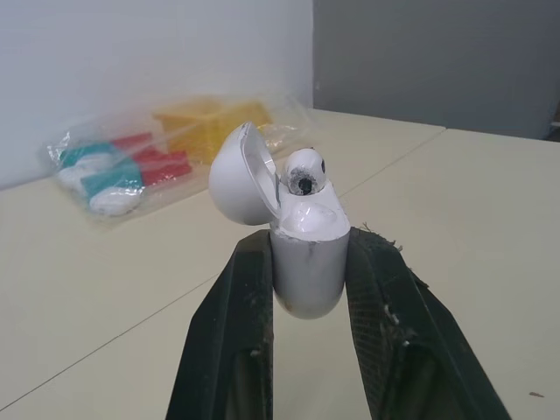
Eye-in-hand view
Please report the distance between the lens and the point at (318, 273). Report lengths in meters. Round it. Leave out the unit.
0.08
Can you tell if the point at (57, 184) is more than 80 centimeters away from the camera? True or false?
False.
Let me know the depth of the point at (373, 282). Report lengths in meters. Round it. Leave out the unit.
0.07
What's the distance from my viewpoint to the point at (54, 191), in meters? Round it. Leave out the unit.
0.46
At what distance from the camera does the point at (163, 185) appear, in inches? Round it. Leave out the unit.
17
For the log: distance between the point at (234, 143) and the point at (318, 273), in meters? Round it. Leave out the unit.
0.04
